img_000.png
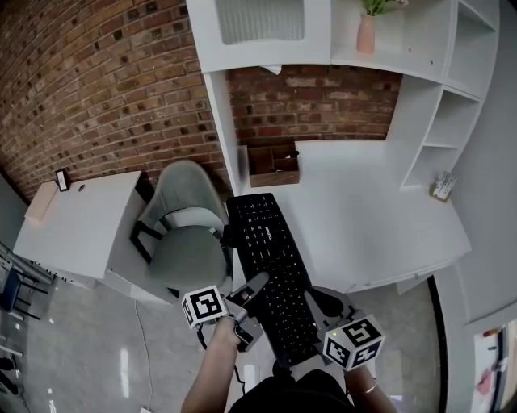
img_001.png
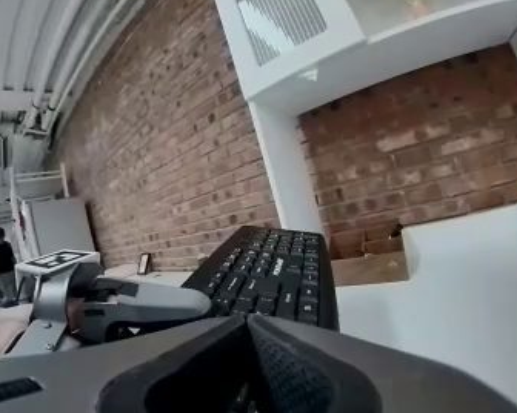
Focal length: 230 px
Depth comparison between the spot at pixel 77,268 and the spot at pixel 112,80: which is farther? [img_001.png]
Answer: The spot at pixel 112,80 sits farther back.
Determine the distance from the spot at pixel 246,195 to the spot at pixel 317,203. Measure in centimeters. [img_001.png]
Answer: Close to 31.1 cm.
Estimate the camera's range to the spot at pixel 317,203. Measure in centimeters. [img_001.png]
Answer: Approximately 83.0 cm.
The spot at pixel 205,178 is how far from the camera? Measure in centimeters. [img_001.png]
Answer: I'd say 110.9 cm.
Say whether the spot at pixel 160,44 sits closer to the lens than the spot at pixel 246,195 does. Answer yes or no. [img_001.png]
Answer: No
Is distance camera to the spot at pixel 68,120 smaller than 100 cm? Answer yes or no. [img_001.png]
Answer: No
